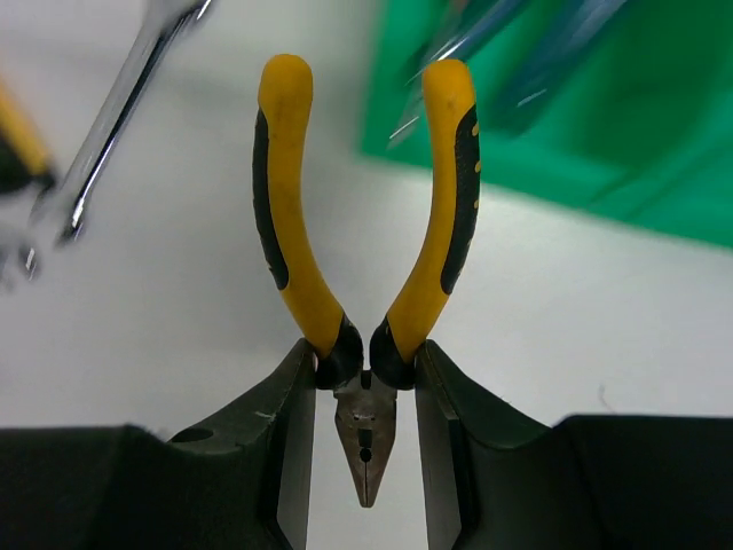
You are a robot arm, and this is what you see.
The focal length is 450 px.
Of the point at column 218, row 110 and the point at column 290, row 499, the more distant from the viewpoint is the point at column 218, row 110.
The range offset of the point at column 643, row 362 beyond the point at column 202, row 75 is 4.4 cm.
The camera is separated from the point at column 479, row 430 by 7.4 cm.
The range from the camera to the point at column 448, row 23 is 19.0 cm.
Seen from the camera, the point at column 535, row 371 lies at a depth of 25.1 cm.
